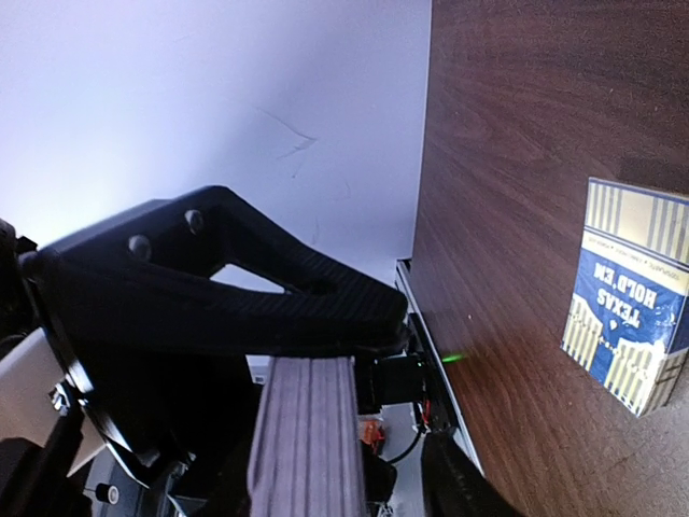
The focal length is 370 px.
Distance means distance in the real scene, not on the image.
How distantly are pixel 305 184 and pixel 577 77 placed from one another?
0.420 meters

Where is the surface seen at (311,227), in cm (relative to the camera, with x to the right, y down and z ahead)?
(-6.0, -4.4, 57.3)

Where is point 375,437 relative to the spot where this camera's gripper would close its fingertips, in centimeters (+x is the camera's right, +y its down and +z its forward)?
(5.7, 36.2, 67.6)

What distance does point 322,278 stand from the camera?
0.097 meters

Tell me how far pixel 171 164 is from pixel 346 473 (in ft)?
1.778

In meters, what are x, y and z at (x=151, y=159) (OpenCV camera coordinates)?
(-0.302, -0.146, 0.488)

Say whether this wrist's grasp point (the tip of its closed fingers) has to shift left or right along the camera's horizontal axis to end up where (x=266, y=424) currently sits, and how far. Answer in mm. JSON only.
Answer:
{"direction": "left", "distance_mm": 19}

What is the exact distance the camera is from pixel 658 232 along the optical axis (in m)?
0.105

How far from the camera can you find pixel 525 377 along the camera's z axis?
0.235 metres

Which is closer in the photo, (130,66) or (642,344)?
(642,344)

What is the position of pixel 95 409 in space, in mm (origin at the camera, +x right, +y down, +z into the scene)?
(-78, 47, 86)

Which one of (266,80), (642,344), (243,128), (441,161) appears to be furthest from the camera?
(243,128)

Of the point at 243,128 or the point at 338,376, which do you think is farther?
the point at 243,128

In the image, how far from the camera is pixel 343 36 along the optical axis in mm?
416

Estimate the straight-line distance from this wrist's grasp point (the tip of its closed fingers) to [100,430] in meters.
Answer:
0.086

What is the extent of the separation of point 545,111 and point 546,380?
17.6 centimetres

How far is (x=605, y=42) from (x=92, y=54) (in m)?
0.593

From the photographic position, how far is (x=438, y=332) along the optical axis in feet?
1.403

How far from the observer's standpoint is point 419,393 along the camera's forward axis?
43.8cm

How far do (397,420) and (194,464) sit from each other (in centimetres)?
61.5

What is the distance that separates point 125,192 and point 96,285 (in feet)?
1.783

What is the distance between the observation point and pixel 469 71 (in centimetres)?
29.6

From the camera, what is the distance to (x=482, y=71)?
273mm

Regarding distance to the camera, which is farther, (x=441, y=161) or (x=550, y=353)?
(x=441, y=161)

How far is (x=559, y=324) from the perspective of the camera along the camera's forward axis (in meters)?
0.200

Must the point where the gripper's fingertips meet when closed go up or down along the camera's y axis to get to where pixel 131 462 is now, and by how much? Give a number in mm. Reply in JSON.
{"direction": "down", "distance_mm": 20}

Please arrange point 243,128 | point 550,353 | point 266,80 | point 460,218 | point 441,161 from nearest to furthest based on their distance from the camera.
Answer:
point 550,353, point 460,218, point 441,161, point 266,80, point 243,128
